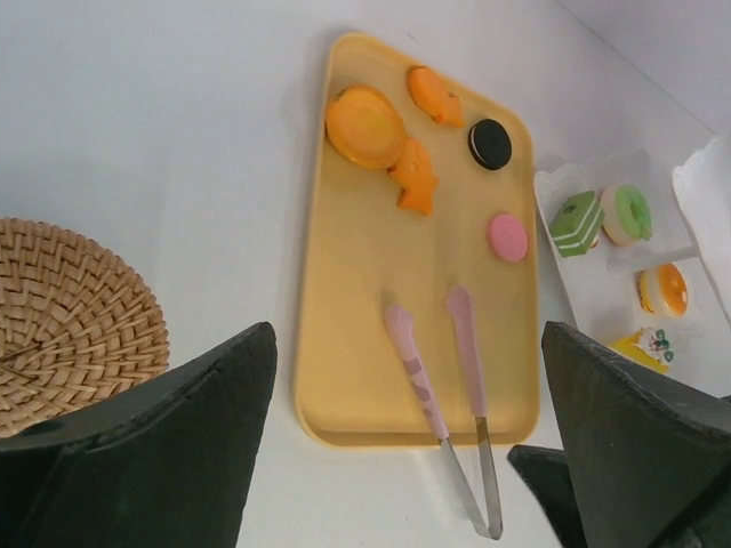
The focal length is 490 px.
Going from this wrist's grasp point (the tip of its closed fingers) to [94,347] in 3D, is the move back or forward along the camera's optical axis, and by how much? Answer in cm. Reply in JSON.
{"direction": "forward", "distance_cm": 3.4}

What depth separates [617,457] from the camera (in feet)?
0.304

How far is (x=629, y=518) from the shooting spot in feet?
0.286

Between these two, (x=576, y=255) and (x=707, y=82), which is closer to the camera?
(x=576, y=255)

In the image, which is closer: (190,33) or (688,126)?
(190,33)

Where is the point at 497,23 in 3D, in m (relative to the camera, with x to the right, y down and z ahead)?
(0.138, -0.262, 0.499)

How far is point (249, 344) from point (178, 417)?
3.9cm

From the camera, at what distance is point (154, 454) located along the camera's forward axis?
83 millimetres

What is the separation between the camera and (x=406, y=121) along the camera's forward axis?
16.02 inches

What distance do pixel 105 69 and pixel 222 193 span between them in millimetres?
93

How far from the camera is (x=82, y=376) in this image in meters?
0.180

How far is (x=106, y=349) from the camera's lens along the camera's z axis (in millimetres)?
186

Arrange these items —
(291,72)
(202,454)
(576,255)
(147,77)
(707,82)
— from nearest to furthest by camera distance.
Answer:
(202,454)
(147,77)
(291,72)
(576,255)
(707,82)

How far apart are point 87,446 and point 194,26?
1.081 ft

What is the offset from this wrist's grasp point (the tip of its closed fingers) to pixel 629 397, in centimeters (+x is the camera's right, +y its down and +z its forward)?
(3.6, 0.5, -6.2)

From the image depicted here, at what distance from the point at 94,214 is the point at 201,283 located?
0.217ft

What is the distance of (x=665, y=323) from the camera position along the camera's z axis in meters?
0.553

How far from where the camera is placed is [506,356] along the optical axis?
1.355ft

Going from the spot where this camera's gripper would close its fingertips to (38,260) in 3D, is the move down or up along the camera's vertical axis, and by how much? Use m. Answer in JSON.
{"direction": "up", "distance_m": 0.023}

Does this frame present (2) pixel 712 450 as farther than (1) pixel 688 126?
No

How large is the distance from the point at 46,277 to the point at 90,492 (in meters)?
0.137

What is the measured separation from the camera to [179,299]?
29.3 centimetres

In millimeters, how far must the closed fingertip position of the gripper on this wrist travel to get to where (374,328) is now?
206

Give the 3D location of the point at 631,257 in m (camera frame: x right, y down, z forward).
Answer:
(0.309, -0.019, 0.541)

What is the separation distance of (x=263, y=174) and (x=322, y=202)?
45 millimetres

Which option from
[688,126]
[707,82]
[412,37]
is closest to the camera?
[412,37]

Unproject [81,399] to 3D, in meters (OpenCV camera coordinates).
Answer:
(-0.097, 0.043, 0.179)
